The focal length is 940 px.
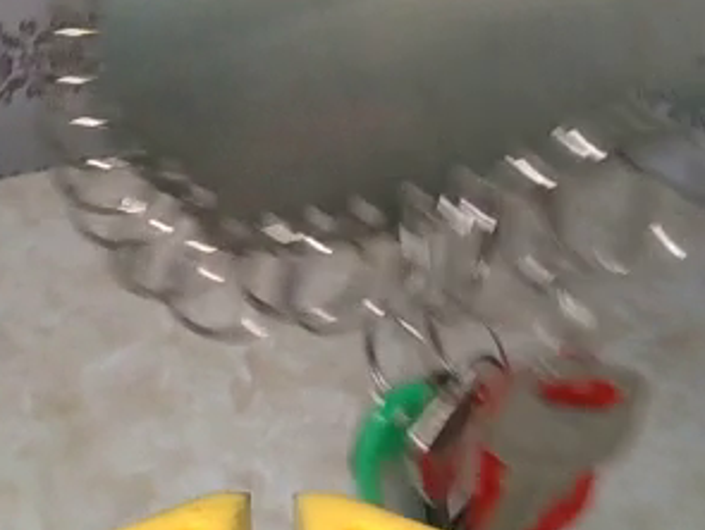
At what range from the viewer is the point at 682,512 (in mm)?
491

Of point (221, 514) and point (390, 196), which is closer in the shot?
point (221, 514)

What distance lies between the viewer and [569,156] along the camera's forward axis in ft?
0.421

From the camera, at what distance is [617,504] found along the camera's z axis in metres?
0.492

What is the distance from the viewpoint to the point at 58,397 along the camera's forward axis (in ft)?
1.704

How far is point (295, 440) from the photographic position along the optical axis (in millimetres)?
510

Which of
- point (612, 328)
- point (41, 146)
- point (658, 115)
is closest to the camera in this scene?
point (658, 115)

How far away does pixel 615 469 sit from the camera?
1.679ft

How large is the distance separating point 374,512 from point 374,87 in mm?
75

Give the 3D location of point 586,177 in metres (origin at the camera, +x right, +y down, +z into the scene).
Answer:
(0.031, -0.012, 0.128)

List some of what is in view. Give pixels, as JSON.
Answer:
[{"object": "red key", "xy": [569, 481]}, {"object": "green key", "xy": [390, 438]}]

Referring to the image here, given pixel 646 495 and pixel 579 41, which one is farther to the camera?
pixel 646 495

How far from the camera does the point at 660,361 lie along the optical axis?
0.590m

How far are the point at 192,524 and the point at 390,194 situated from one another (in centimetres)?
7.4

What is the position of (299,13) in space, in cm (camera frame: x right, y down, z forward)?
(-0.8, -4.1, 14.9)

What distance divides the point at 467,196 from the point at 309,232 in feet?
0.102

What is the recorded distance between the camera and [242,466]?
0.490 meters

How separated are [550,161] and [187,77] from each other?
69 mm
